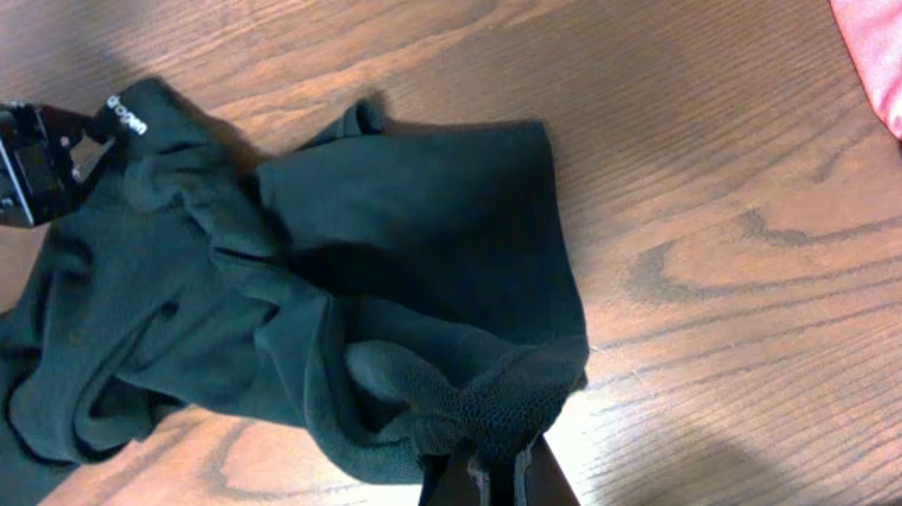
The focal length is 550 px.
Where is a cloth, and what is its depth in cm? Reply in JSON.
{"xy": [415, 288], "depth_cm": 36.7}
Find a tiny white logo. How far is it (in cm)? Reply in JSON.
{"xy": [129, 119], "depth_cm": 38.4}
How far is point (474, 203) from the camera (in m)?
0.36
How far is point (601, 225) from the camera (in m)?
0.36
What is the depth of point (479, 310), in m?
0.36
